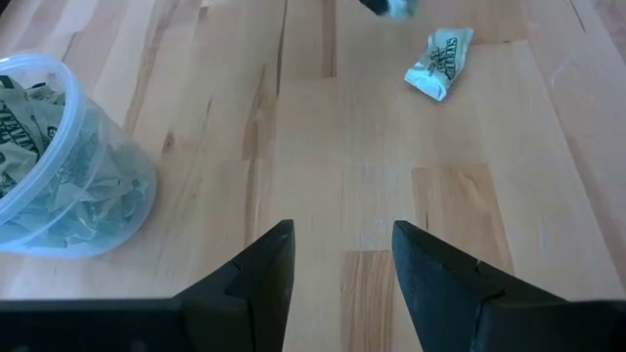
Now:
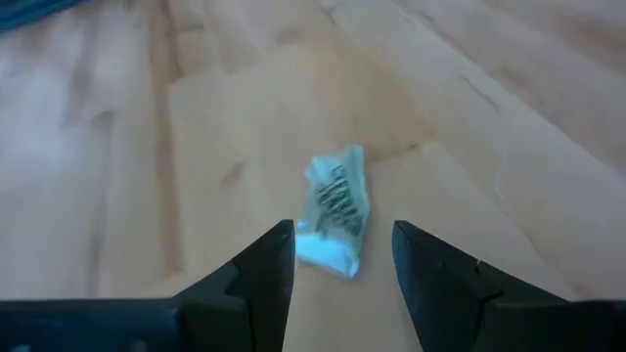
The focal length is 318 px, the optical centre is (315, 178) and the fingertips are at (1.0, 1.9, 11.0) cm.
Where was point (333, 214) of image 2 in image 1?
[438, 65]
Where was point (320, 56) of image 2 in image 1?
out of view
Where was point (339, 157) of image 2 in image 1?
[455, 32]
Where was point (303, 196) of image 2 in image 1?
[423, 51]
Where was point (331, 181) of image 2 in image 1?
[444, 46]
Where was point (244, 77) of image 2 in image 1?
out of view
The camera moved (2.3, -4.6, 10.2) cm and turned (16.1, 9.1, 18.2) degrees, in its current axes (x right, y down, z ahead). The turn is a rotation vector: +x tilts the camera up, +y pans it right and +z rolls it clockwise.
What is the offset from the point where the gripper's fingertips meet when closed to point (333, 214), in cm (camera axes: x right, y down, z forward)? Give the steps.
Same point in image 1: (438, 65)
Lens distortion: small
With the camera's turn undone = (438, 65) rotated by (-16.1, -9.1, -18.2) degrees = (354, 139)
Parallax in y = 139 - 214 = -75 px
Pixels from centre = 139 - 178 = -39 px
Depth = (focal length * move down - pixels from centre * move ahead) / parallax = (318 * (-4.6) - (-39) * 10.2) / (-75) = (-1462.8 - (-397.8)) / (-75) = -1065 / (-75) = 14.2 cm
Right of the camera = (x - centre x) * depth / focal length = (333 - 315) * 14.2 / 318 = 0.8 cm
Down from the camera = (y - centre y) * depth / focal length = (214 - 178) * 14.2 / 318 = 1.6 cm
Offset = (right, down, depth) - fingertips = (0.8, 1.6, 14.2) - (1.0, 1.9, 11.0) = (-0.2, -0.3, 3.2) cm
Is that point where the fingertips would close? no
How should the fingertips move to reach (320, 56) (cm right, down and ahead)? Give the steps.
Same point in image 1: out of view, so can't triangulate
Estimated depth: about 22.1 cm
Right of the camera = (x - centre x) * depth / focal length = (320 - 315) * 22.1 / 318 = 0.3 cm
Down from the camera = (y - centre y) * depth / focal length = (56 - 178) * 22.1 / 318 = -8.5 cm
Offset = (right, down, depth) - fingertips = (0.3, -8.5, 22.1) - (1.0, 1.9, 11.0) = (-0.7, -10.4, 11.1) cm
Is that point where the fingertips would close? no
